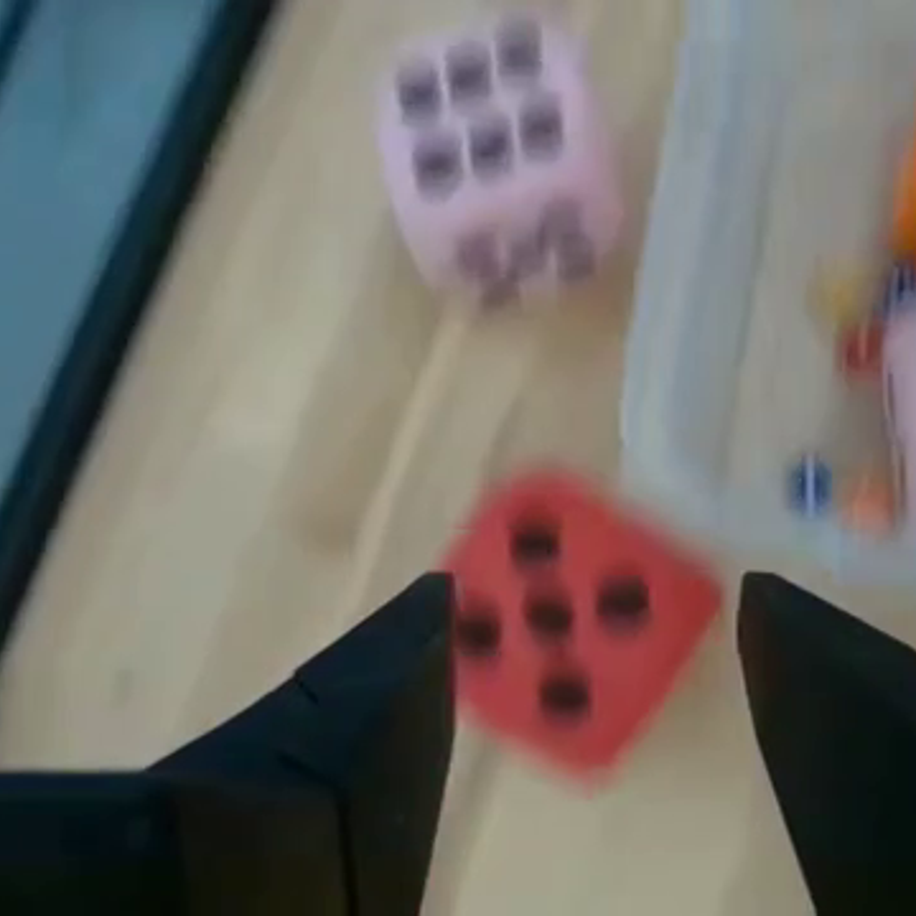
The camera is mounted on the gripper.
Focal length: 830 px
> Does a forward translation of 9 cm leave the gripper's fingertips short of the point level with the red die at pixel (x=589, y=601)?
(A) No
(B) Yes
(B) Yes
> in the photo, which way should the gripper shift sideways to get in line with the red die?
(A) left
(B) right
(B) right
